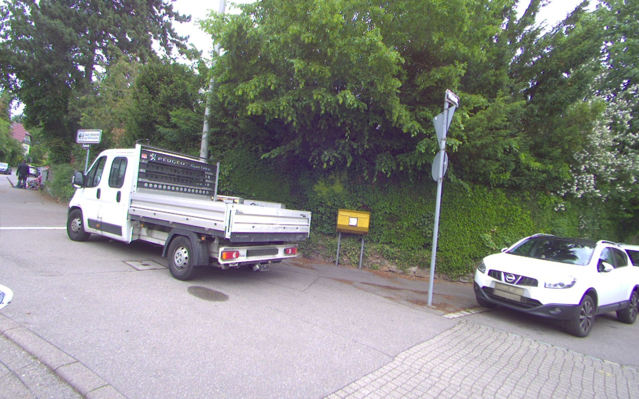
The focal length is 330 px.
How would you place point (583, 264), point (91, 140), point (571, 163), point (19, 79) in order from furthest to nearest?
point (19, 79) > point (91, 140) > point (571, 163) > point (583, 264)

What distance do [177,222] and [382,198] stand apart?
533cm

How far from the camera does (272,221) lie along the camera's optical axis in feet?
18.3

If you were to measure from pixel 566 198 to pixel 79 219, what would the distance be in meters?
13.3

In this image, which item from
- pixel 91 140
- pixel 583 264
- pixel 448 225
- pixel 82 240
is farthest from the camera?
pixel 91 140

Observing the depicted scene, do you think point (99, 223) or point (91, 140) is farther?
point (91, 140)

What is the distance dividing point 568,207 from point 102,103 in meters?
18.3

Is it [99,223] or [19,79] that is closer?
[99,223]

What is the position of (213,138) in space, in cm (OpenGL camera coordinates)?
(-318, 199, -972)

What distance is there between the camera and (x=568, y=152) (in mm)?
9273

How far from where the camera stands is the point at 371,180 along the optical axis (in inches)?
354

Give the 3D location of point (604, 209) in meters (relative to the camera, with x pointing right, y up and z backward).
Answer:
(9.46, -0.04, -10.97)

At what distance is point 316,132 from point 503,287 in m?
5.19

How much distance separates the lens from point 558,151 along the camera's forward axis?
8801mm

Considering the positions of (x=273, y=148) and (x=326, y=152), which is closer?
(x=326, y=152)

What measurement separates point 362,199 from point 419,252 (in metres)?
2.08

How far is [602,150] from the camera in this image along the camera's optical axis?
365 inches

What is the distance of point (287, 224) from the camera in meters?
5.90

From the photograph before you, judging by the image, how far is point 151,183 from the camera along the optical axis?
22.2 ft

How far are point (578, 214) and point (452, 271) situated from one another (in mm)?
5004

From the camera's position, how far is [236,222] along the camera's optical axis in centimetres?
488

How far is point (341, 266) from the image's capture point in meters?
8.95

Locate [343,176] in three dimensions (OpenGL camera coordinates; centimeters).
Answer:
(61, 84, -897)
